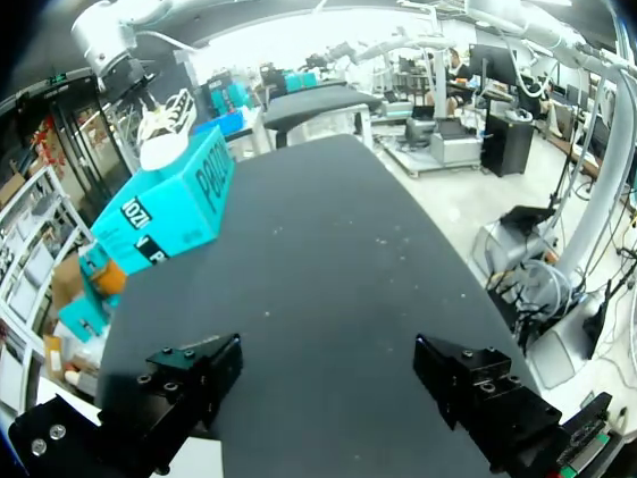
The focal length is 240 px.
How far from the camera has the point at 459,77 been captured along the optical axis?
1.813m

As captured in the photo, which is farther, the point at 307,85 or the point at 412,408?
the point at 307,85

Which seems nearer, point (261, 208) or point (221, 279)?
point (221, 279)

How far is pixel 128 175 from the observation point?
2.830m

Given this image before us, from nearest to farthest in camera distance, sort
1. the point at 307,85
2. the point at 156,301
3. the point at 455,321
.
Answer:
the point at 455,321, the point at 156,301, the point at 307,85

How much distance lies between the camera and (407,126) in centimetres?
220.0

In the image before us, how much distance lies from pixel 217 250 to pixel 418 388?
1.324 ft

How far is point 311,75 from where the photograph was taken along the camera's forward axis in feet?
7.643

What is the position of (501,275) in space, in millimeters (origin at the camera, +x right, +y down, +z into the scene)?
(793, 144, 816)

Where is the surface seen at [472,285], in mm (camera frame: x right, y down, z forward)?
(207, 60, 271)

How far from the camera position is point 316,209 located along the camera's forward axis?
461 millimetres

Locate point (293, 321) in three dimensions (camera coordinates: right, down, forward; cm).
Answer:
(-3.2, 10.5, 29.3)

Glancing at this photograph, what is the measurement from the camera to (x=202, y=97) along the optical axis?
4.836 ft

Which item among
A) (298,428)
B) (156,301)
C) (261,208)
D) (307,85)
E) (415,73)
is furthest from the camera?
(415,73)

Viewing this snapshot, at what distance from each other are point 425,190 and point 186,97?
169.7cm

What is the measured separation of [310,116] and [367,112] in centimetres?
34.5

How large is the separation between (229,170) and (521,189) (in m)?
2.219

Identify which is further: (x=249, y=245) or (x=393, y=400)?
(x=249, y=245)

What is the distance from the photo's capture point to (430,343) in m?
0.086

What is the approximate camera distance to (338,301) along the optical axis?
302mm

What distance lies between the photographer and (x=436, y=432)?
0.516 ft

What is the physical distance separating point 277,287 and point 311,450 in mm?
224

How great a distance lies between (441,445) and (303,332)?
21.0 centimetres
